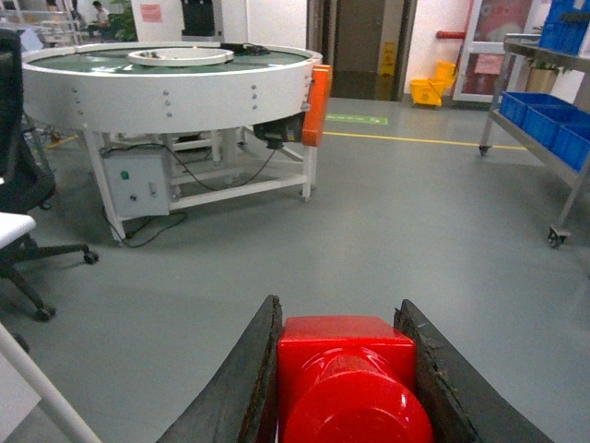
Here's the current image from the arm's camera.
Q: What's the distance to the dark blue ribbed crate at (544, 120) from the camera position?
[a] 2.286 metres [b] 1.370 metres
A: [a]
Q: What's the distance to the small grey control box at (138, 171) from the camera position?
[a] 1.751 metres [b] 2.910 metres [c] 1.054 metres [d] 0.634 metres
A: [a]
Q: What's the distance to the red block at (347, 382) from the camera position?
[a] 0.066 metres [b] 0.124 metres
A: [a]
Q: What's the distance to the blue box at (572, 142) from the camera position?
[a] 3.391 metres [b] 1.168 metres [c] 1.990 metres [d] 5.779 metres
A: [c]
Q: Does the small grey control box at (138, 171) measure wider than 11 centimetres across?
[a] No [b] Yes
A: [b]
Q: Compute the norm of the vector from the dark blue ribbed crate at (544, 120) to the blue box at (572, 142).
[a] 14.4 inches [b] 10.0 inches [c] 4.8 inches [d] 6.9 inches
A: [a]
